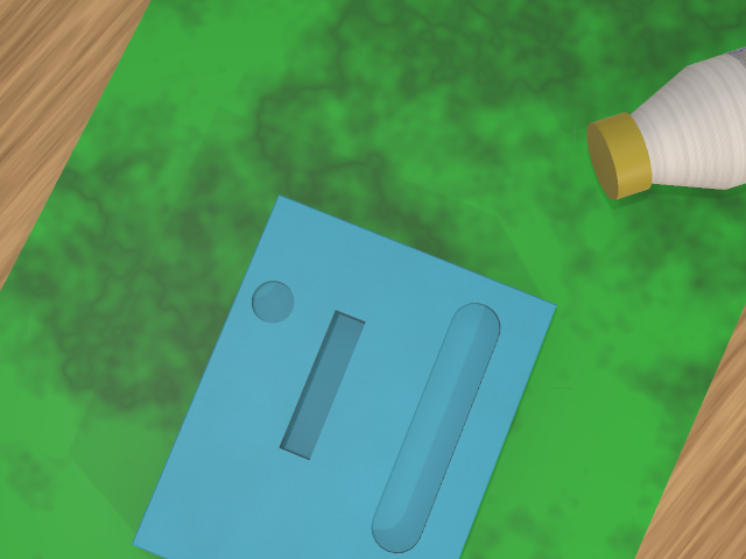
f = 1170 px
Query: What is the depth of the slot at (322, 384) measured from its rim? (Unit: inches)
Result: 0.5 inches
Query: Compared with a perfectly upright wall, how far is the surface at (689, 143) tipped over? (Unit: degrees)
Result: 60 deg
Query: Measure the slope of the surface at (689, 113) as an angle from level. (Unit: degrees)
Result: 25 deg
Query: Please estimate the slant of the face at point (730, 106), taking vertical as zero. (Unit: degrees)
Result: 88 deg
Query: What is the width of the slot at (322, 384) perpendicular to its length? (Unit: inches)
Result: 0.5 inches
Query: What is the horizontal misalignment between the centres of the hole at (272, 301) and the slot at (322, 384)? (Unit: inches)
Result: 1.4 inches
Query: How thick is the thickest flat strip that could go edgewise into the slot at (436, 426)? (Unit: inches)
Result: 0.7 inches
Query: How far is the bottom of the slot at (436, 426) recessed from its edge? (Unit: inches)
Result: 0.2 inches
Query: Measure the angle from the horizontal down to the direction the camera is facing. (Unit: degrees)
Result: 83 deg
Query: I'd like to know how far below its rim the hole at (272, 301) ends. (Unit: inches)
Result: 0.2 inches
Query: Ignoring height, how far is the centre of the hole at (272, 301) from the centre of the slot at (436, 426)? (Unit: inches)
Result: 3.0 inches
